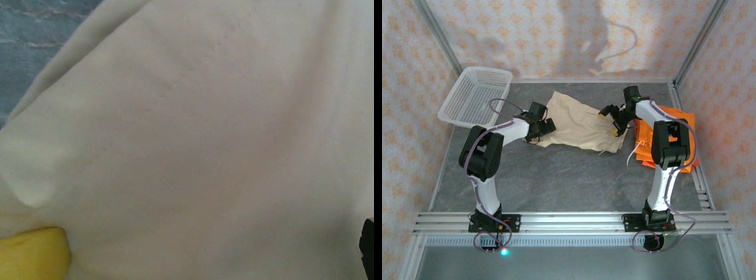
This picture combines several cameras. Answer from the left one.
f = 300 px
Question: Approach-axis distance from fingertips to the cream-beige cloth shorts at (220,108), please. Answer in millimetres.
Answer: 28

